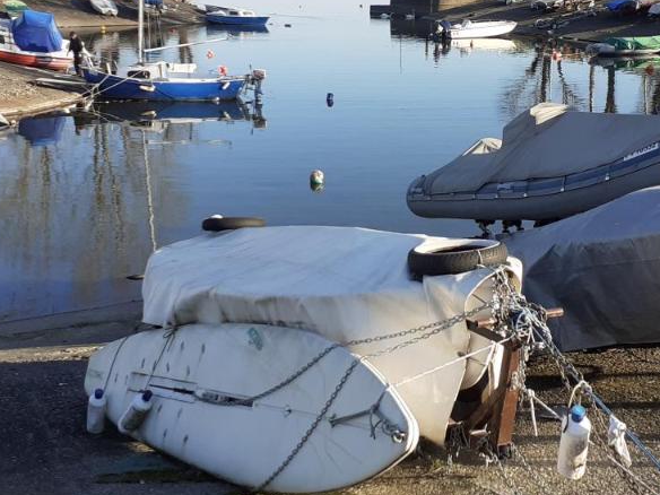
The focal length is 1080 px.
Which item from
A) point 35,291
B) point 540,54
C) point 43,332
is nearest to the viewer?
point 43,332

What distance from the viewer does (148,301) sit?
9.96 m

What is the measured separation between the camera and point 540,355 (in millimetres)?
10212

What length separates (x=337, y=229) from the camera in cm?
944

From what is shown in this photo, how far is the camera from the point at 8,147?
29694 millimetres

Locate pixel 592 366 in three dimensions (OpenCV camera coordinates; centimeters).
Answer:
(255, 115, 1042)

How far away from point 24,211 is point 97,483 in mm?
14263

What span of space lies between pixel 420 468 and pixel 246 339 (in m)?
1.66

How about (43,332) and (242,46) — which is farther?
(242,46)

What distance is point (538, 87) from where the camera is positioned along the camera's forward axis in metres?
44.0

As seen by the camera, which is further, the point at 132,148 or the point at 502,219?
the point at 132,148

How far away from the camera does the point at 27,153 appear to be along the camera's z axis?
28.8 metres

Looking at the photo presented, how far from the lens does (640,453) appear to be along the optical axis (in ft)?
27.1

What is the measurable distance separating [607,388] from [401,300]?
3051 millimetres

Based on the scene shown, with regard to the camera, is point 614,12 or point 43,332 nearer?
point 43,332

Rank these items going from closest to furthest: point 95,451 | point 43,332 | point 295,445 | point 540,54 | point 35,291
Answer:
point 295,445, point 95,451, point 43,332, point 35,291, point 540,54

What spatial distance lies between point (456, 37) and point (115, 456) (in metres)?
60.4

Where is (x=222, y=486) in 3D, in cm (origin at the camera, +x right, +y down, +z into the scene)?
(-80, 179, 841)

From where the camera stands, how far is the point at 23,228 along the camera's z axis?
20635 millimetres

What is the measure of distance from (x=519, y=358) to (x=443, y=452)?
120 centimetres

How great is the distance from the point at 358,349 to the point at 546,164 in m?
7.13

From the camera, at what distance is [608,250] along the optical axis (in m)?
9.33

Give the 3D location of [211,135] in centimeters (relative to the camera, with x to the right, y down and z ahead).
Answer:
(-349, -335, 3210)
